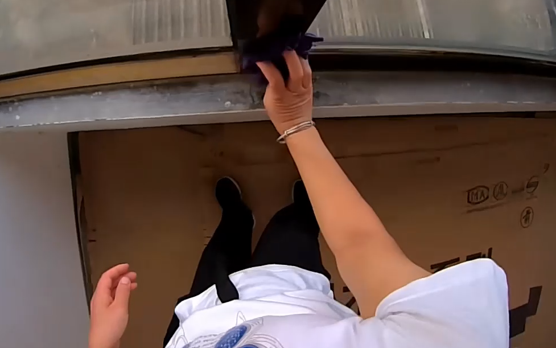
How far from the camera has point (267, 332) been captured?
1.054ft

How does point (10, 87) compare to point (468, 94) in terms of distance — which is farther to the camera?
point (468, 94)

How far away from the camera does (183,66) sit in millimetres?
641

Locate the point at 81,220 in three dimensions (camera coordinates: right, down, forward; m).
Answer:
(-0.816, 0.214, 1.308)

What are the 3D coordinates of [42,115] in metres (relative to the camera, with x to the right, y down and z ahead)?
(-0.508, -0.122, 0.634)

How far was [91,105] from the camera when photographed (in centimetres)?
64.0

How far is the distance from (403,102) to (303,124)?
0.323 meters

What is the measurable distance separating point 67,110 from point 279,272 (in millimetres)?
536

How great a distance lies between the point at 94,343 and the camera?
1.254 feet

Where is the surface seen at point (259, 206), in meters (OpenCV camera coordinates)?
(-0.074, 0.130, 1.419)

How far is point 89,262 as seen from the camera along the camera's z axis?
1.332 metres

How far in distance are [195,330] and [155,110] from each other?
438 mm

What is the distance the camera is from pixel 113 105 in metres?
0.647

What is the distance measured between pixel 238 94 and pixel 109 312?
1.521ft

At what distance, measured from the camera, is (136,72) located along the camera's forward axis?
2.082 ft

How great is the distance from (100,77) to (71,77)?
0.069 metres

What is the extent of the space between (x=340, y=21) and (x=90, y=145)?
4033 mm

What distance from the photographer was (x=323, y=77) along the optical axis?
0.692 m

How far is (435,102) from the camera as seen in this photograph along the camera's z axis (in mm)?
745
